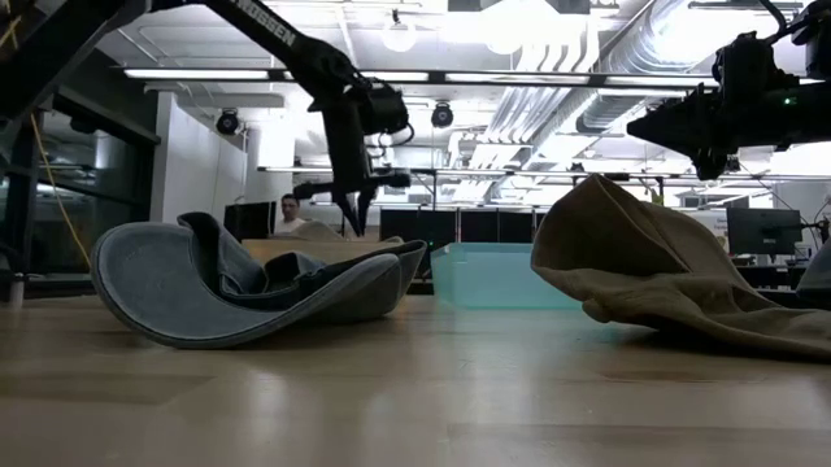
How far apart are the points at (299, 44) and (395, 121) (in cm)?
17.5
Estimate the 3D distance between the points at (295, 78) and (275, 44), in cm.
5.7
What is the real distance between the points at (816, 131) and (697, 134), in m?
0.10
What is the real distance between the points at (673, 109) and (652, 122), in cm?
2.2
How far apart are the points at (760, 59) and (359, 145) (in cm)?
47.4
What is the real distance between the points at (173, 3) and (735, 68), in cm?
62.4
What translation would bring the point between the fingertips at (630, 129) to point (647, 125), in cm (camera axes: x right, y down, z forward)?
1.0, 0.0, -1.7
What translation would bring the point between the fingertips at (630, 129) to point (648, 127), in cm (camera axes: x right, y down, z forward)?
1.1, 0.3, -1.8
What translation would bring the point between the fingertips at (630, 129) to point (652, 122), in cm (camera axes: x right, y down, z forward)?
1.4, -0.2, -2.0
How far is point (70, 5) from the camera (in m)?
0.43
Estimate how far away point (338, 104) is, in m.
0.60
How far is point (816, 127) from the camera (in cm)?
39.5
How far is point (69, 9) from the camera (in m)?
0.43
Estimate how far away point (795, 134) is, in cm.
40.1
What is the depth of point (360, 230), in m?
0.69
